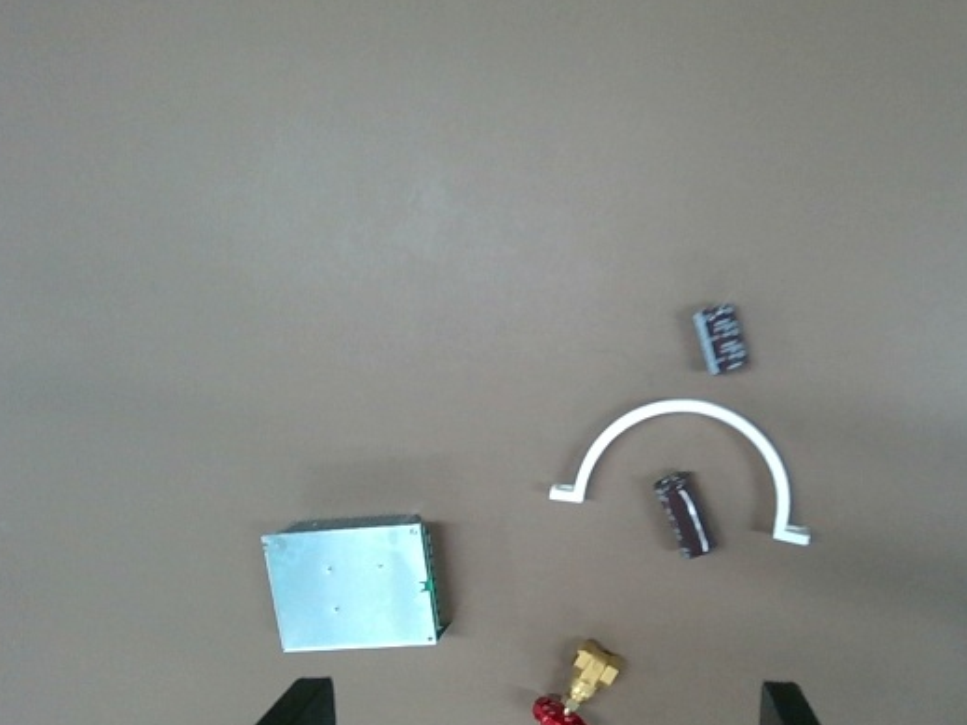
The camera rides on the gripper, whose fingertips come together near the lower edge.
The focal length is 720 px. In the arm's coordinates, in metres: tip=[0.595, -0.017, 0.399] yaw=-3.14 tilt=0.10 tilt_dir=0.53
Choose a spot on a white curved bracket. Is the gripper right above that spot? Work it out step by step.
White curved bracket: at (787, 532)
Going straight down, the gripper lands at: (623, 456)
Gap right in the picture ~ 0.124 m
Gap up in the picture ~ -0.055 m
Picture right, in the arm's axes = (cos(yaw), sin(yaw)) = (cos(-3.14), sin(-3.14)) = (-1.000, -0.002)
Picture up, in the arm's axes = (-sin(yaw), cos(yaw)) = (0.002, -1.000)
Move = gap right * picture right + gap up * picture up = 0.124 * (-1.000, -0.002) + (-0.055) * (0.002, -1.000) = (-0.124, 0.055) m
Target = tip + move = (0.595, -0.017) + (-0.124, 0.055) = (0.471, 0.038) m
Distance to move = sqrt((-0.124)**2 + 0.055**2) = 0.136 m
Lined up (within 0.02 m)? 0.136 >= 0.02, so no
